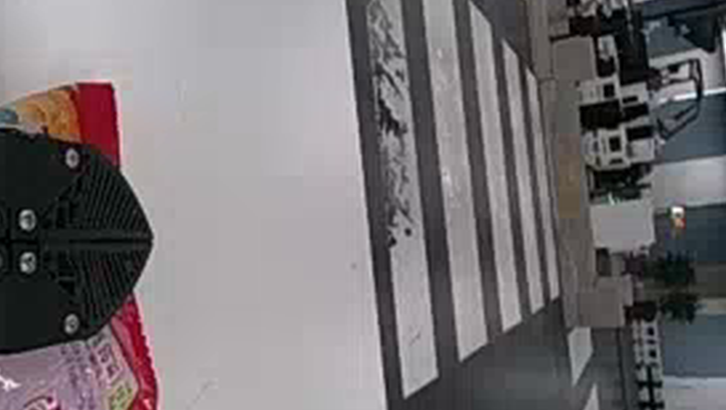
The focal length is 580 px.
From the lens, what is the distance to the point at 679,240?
1351.3cm

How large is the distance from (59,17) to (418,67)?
2.797 meters

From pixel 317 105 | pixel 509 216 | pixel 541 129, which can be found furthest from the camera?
pixel 541 129

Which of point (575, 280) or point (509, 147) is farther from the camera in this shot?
point (575, 280)

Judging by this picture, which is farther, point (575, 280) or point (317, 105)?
point (575, 280)

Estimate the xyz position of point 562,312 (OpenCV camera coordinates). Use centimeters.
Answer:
(201.6, 110.4, 597.2)

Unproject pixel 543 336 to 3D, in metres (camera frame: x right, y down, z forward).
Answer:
(1.539, 1.135, 5.007)

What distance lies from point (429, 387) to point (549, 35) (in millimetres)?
4873

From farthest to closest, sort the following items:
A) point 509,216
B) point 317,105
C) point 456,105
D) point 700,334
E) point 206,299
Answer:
1. point 700,334
2. point 509,216
3. point 456,105
4. point 317,105
5. point 206,299

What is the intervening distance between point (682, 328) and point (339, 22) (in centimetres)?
1503.2

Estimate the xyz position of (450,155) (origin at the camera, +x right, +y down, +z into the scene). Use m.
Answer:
(0.478, -0.269, 3.268)

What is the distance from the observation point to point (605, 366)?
8.870 m

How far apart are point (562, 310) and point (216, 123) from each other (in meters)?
6.135

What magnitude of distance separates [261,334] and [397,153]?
226.6cm

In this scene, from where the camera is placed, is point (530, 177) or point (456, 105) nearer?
point (456, 105)

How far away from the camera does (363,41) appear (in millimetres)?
2392

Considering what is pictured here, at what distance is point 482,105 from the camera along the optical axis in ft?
13.128

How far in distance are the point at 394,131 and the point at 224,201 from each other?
2.291 metres

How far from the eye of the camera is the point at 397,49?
107.42 inches

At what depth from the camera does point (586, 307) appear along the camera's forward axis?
6188 mm

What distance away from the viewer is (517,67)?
5240mm

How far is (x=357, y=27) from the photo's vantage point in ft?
7.723

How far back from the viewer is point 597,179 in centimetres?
934.3
